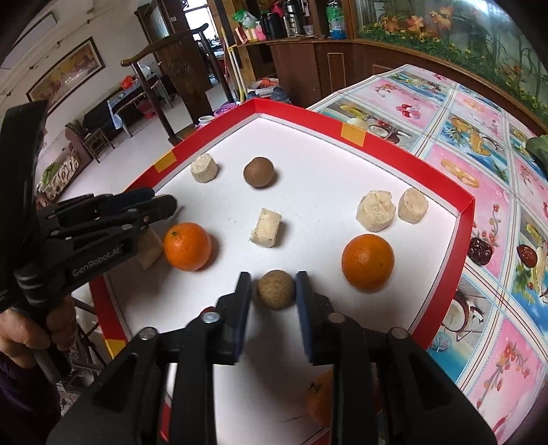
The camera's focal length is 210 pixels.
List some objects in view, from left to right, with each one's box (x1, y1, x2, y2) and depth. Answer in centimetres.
wooden chair: [121, 23, 234, 146], 67.5 cm
beige candy chunk: [190, 153, 218, 183], 17.1 cm
beige candy chunk: [250, 208, 282, 247], 12.5 cm
wooden cabinet: [270, 43, 325, 107], 109.8 cm
beige candy chunk: [356, 191, 396, 232], 12.4 cm
beige candy chunk: [398, 188, 428, 224], 12.3 cm

